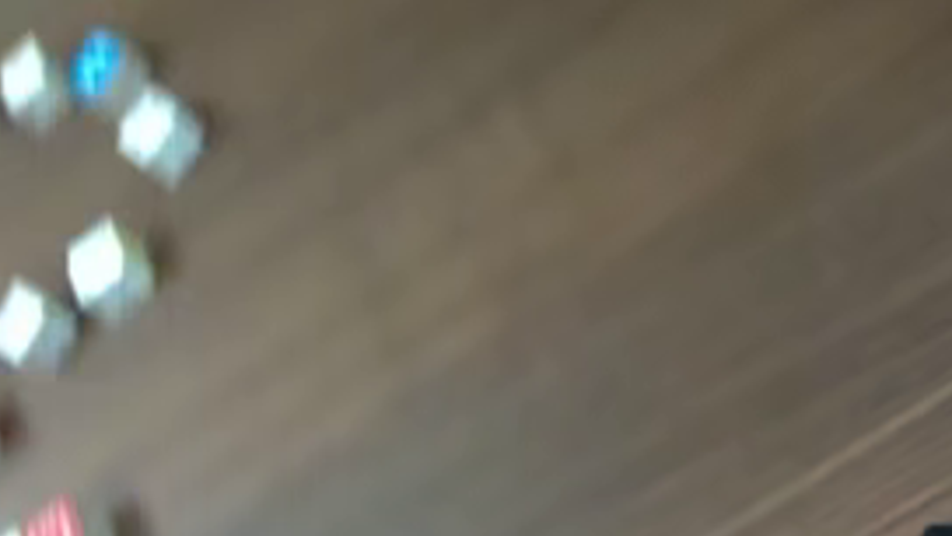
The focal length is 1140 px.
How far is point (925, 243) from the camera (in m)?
0.43
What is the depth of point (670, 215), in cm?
48.9
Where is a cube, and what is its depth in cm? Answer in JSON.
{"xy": [110, 268], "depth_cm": 58.4}
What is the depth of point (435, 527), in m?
0.47
